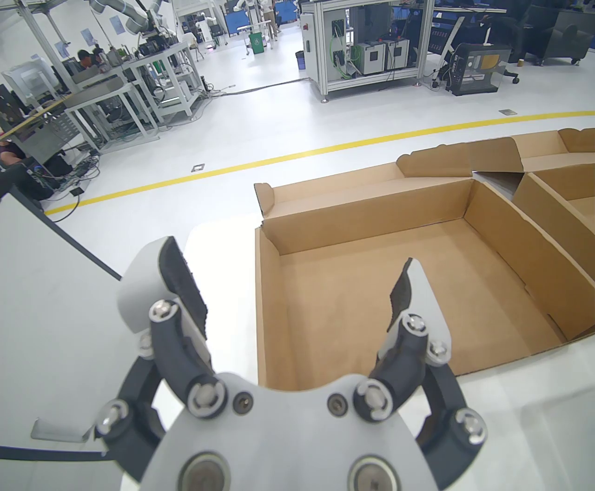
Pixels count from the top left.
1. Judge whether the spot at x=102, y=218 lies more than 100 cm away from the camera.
Yes.
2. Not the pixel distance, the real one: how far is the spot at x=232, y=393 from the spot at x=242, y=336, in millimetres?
About 243 mm.
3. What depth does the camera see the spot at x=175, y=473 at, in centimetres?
About 4.6 cm.
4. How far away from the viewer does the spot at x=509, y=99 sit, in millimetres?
About 2129 mm.
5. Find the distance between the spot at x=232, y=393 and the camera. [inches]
About 2.4 in.
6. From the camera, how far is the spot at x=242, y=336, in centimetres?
About 28.8 cm.
